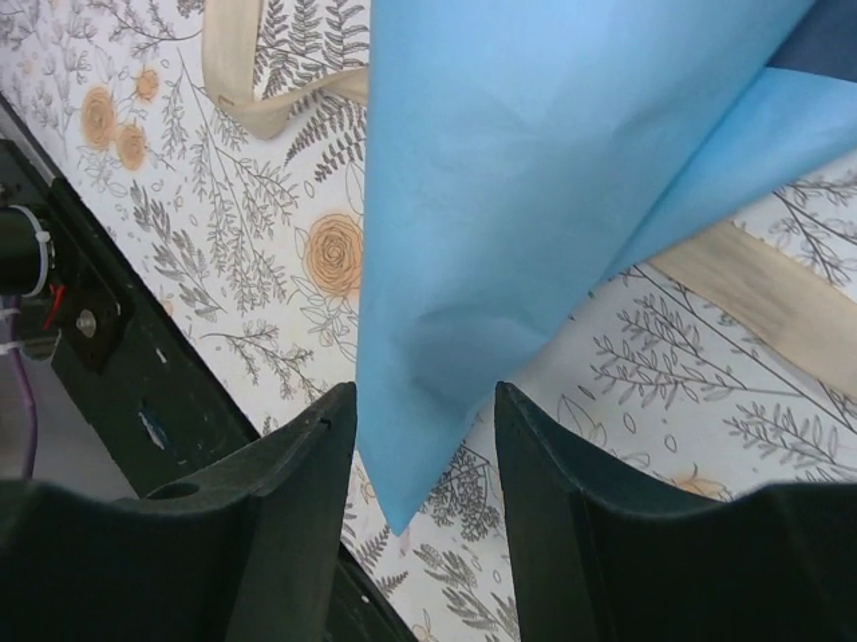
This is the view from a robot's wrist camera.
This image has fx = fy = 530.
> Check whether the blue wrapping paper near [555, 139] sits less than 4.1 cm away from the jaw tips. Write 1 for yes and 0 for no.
0
